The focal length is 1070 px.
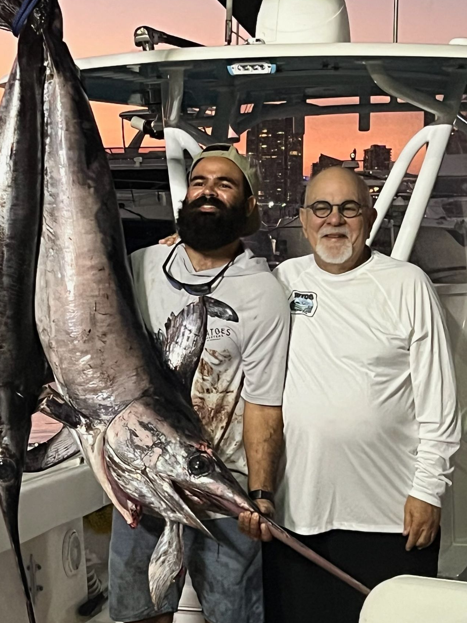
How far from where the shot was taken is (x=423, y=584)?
1306 millimetres

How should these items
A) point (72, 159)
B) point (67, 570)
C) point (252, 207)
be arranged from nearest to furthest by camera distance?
point (72, 159) → point (252, 207) → point (67, 570)

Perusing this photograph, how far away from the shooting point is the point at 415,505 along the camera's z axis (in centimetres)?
217

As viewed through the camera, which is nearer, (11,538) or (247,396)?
(11,538)

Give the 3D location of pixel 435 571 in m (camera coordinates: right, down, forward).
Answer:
(0.42, 0.54, 2.24)

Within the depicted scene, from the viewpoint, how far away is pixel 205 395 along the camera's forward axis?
81.0 inches

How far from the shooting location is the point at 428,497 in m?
2.16

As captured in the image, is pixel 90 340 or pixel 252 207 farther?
pixel 252 207

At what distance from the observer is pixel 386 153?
236cm

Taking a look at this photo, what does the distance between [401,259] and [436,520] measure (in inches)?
21.3

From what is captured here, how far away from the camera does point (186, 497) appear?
5.26ft

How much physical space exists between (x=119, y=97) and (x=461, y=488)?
122 cm

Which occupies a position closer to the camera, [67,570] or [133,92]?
[133,92]

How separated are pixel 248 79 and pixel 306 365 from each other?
64cm

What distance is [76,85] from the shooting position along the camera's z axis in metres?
1.53

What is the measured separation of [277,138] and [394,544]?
90 centimetres

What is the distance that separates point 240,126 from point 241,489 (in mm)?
969

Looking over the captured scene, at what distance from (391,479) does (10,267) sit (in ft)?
3.43

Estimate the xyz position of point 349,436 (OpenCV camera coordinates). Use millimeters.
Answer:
(234, 250, 2167)

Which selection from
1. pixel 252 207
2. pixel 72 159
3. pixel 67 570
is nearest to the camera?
pixel 72 159

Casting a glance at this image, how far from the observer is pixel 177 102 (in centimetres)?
229

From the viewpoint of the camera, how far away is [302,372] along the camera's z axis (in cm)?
215

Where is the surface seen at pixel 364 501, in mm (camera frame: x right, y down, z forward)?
(267, 387, 2202)
